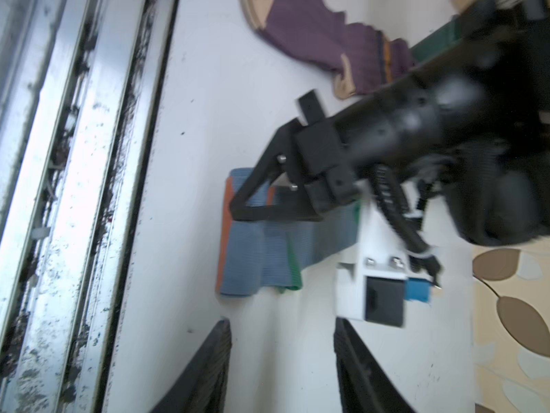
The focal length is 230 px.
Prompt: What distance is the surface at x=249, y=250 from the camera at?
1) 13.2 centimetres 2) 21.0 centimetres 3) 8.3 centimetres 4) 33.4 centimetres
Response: 2)

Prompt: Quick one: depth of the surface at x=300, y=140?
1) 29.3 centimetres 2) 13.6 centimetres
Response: 2)

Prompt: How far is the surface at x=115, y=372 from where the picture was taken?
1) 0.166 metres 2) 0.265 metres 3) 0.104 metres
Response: 1)

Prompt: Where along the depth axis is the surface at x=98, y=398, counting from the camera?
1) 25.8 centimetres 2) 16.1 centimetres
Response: 2)

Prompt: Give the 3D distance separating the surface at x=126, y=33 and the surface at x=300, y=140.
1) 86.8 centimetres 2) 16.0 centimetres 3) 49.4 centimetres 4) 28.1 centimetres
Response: 2)

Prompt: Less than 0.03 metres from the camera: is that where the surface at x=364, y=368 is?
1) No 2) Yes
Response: 1)

